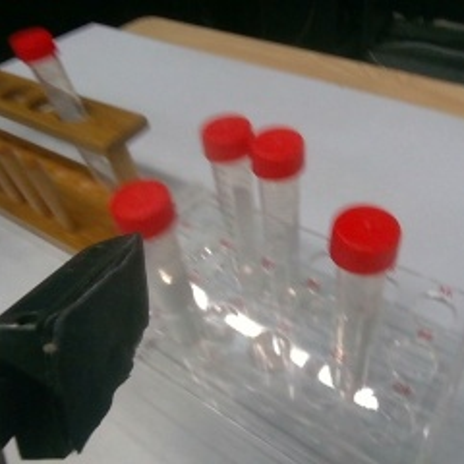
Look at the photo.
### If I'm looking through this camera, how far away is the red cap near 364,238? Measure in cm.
12.1

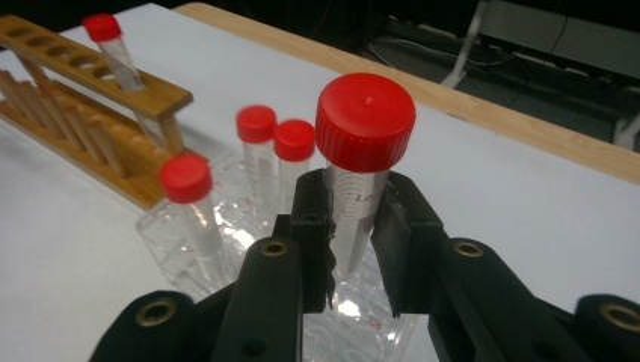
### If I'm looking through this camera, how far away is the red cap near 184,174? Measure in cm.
13.7

